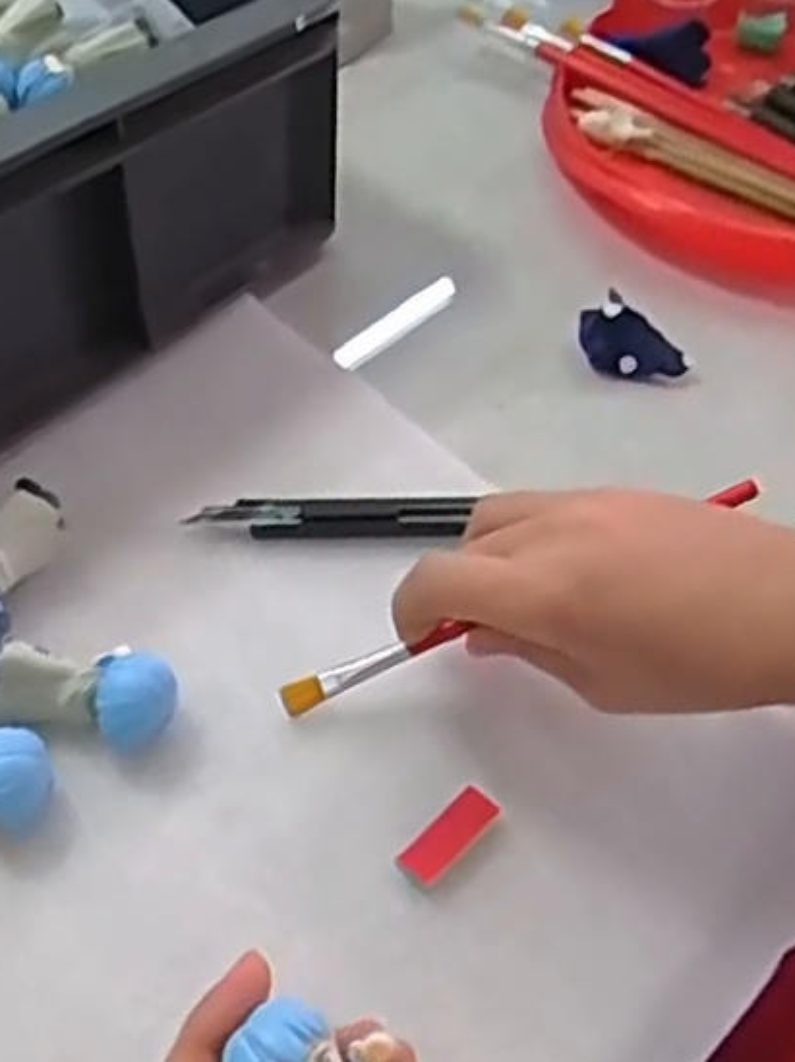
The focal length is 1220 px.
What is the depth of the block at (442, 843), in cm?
37.3
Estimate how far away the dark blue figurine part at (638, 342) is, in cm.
51.7
